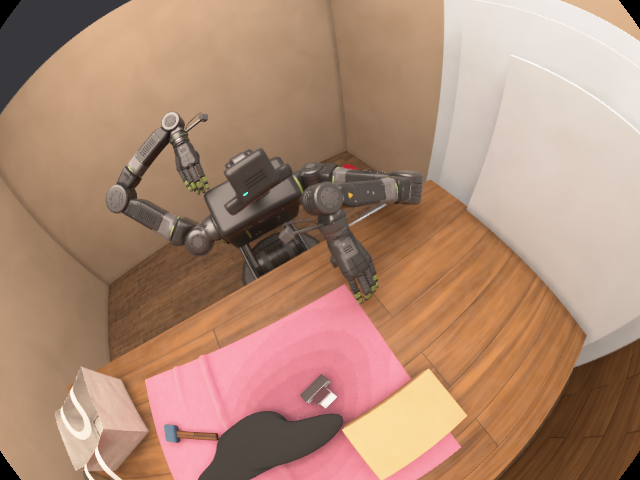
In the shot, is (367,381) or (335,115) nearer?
(367,381)

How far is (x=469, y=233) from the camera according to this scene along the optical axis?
0.666m

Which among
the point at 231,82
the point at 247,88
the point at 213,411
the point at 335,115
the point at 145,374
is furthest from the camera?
the point at 335,115

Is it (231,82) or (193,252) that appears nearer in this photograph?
(193,252)

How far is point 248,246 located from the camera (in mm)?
1217

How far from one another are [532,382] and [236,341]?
0.835 meters

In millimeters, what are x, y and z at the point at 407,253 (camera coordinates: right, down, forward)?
(263, 41, 660)

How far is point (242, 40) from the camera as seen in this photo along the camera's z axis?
1139mm

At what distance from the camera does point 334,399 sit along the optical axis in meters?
0.444

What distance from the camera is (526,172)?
0.439 metres

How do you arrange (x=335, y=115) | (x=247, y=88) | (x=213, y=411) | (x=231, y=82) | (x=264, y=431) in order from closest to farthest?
1. (x=264, y=431)
2. (x=213, y=411)
3. (x=231, y=82)
4. (x=247, y=88)
5. (x=335, y=115)

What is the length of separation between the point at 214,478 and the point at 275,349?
16.44 inches

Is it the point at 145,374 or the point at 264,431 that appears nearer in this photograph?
the point at 264,431

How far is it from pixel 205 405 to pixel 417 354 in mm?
566

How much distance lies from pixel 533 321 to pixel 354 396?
56.2cm

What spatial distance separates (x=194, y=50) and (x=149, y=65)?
32.5 cm

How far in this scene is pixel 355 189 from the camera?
48.9 centimetres

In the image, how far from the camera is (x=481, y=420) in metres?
0.335

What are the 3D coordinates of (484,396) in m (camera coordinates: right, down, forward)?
(0.403, 0.384, 0.371)

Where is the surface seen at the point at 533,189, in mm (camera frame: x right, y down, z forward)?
(598, -141, 439)

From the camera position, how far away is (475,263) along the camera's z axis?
59.8cm

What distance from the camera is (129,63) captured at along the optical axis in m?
0.811

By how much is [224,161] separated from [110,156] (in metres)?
0.971
